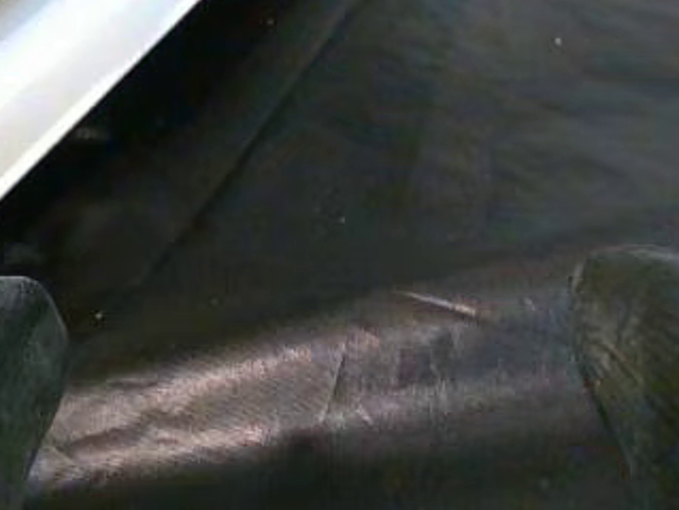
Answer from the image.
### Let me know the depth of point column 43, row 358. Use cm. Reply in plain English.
Relative to the camera, point column 43, row 358 sits at a depth of 9.1 cm.

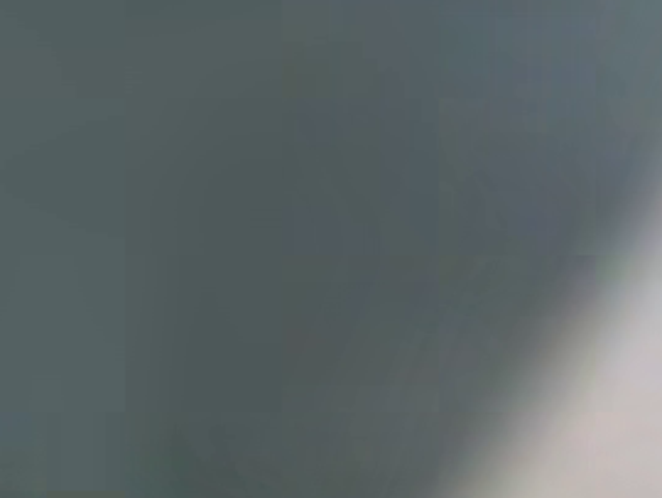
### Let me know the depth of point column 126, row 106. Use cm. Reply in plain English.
Relative to the camera, point column 126, row 106 sits at a depth of 6.1 cm.

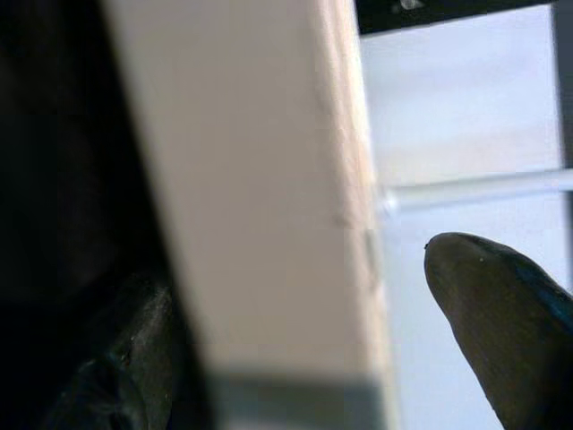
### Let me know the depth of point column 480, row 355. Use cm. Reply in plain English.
Relative to the camera, point column 480, row 355 sits at a depth of 7.8 cm.

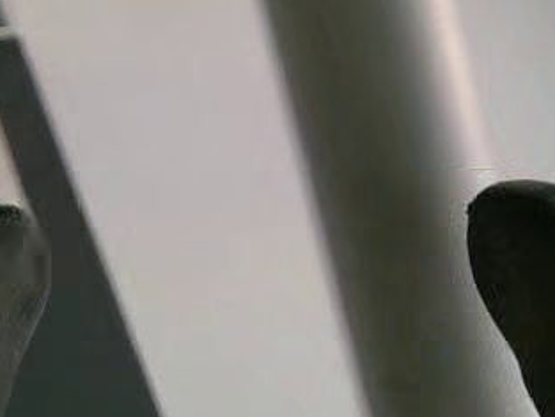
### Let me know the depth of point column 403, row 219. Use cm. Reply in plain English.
Relative to the camera, point column 403, row 219 sits at a depth of 10.8 cm.

